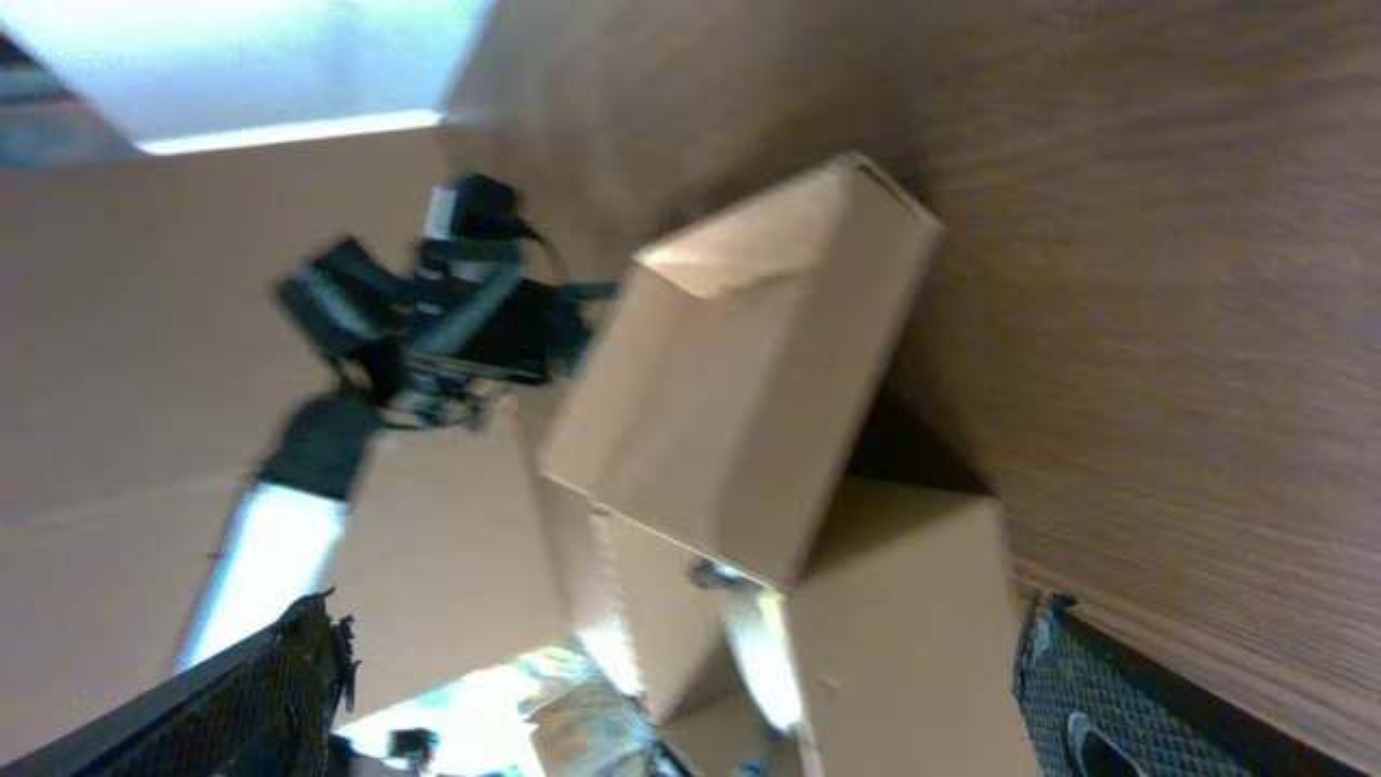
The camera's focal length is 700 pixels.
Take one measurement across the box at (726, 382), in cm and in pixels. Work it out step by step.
Physical size: about 16.0 cm
Opposite edges: (660, 534), (821, 167)
Apparent size = sqrt((821 - 660)^2 + (534 - 167)^2) = 401 px
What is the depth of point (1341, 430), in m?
0.16
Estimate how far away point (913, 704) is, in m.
0.24
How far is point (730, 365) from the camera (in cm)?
32.5
